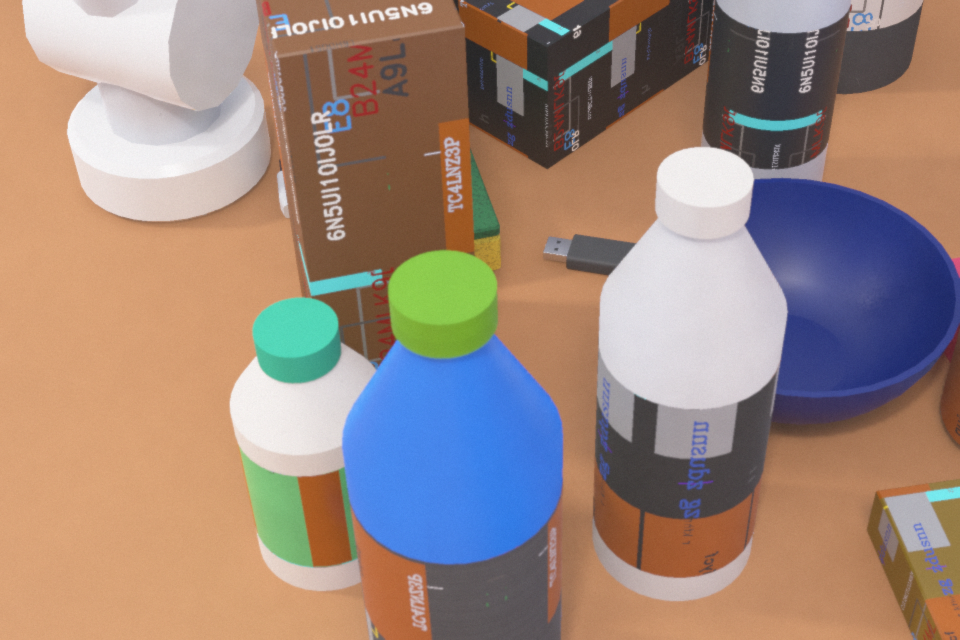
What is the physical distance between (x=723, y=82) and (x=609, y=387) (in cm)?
21.9

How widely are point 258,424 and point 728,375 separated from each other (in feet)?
0.544

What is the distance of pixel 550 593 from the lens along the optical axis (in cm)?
48.6

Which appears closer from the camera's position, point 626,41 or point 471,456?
point 471,456

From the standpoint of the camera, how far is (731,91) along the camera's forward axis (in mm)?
682

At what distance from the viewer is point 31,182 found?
30.55 inches

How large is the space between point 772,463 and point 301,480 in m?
0.205

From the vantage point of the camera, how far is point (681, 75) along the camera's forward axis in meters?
0.820

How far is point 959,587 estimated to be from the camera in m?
0.548

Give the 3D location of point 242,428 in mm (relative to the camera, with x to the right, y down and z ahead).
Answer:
(-85, 39, 538)

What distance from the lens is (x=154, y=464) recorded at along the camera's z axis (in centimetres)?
63.6

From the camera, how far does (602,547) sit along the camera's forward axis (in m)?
0.585

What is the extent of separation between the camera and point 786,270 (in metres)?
0.691

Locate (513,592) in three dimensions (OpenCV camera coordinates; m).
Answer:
(0.010, 0.084, 0.465)

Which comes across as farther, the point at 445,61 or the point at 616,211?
the point at 616,211

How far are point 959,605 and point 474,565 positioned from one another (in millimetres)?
201

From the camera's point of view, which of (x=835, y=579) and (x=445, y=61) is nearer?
(x=445, y=61)
